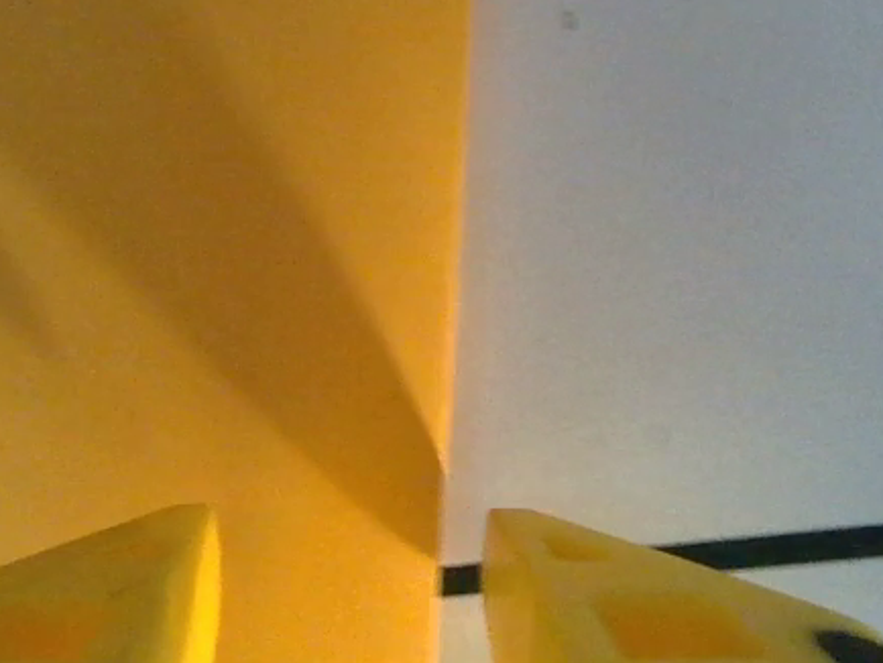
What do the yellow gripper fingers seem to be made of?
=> They seem to be made of plastic or a rubbery material.
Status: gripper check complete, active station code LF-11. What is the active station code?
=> The active station code is LF-11.
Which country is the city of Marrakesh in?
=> Marrakesh is in Morocco.
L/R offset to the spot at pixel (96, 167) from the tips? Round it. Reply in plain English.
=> The left-right offset of the spot at pixel (96, 167) with respect to the end effector is 0.03m to the left.
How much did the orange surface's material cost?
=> I can't tell its cost from the photo.
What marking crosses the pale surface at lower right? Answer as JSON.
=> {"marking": "stripe", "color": "black"}
